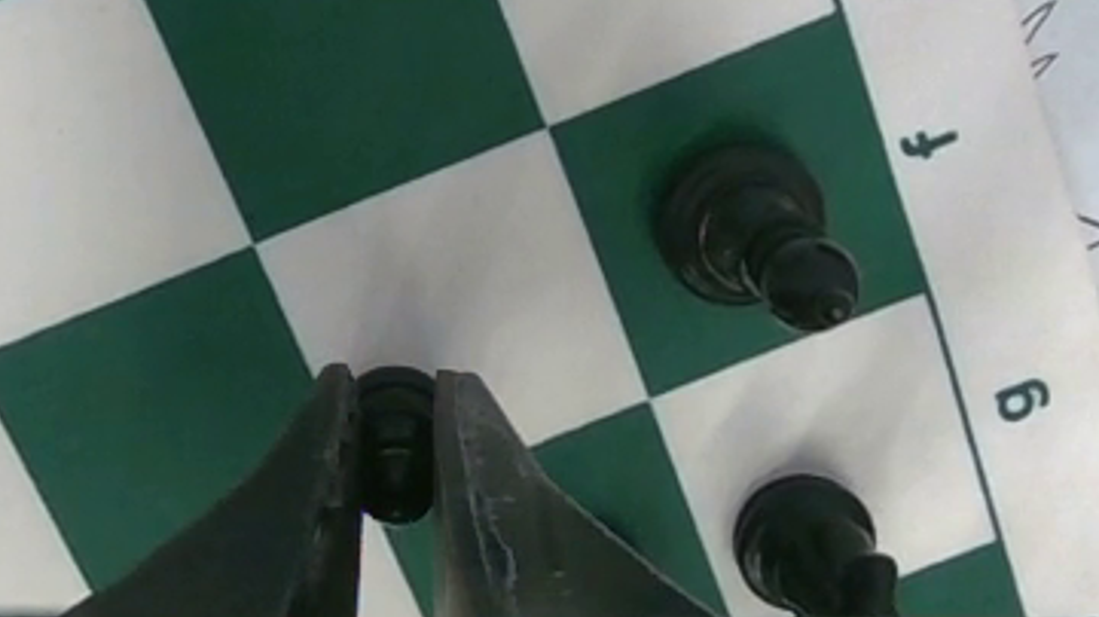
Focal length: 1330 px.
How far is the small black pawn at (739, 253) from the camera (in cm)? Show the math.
True size ≈ 1.8 cm
Endpoints: (681, 281), (822, 215)
Apparent size = √((822 - 681)² + (281 - 215)²) = 156 px
Depth = focal length · true size / apparent size = 1330 · 1.8 / 156 = 15.3 cm
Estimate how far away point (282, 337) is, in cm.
15.9
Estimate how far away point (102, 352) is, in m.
0.158
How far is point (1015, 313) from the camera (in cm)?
16.5
